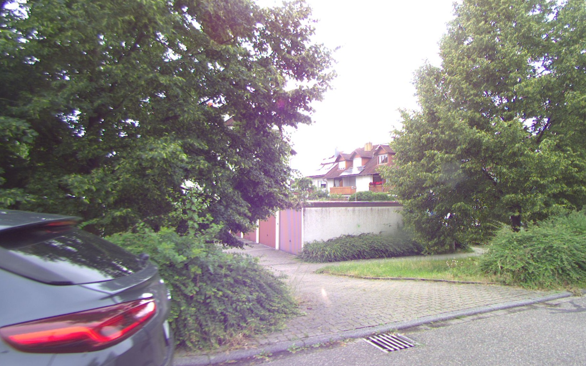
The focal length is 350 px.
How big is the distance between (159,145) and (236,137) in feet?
7.28

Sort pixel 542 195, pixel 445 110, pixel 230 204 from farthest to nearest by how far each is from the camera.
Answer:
pixel 445 110 → pixel 542 195 → pixel 230 204

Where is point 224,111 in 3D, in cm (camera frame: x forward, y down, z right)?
(555, -110, -108)

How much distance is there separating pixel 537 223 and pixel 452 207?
269cm

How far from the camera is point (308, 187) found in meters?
43.8

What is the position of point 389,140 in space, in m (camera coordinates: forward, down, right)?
(12.75, -1.52, 3.60)

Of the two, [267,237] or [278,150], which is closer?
[278,150]

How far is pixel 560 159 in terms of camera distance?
8.58 metres

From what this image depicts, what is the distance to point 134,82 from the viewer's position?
16.0ft

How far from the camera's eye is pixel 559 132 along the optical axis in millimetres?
9208

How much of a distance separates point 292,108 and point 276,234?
12.8m

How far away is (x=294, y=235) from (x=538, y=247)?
428 inches

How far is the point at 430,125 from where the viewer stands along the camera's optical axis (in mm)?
10775

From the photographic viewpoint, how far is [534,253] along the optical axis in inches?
258

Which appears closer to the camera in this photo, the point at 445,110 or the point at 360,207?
the point at 445,110

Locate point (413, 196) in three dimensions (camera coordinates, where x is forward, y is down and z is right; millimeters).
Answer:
(11745, 444, 4159)

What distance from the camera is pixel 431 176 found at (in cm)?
1011

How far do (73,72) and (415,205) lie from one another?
10111 mm

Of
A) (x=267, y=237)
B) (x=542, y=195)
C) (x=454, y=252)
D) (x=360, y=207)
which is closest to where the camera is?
(x=542, y=195)

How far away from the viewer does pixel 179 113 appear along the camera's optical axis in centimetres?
518

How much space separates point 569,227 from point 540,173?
1.90 metres

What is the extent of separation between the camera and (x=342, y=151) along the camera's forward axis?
5590 centimetres

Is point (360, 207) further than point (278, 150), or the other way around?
point (360, 207)
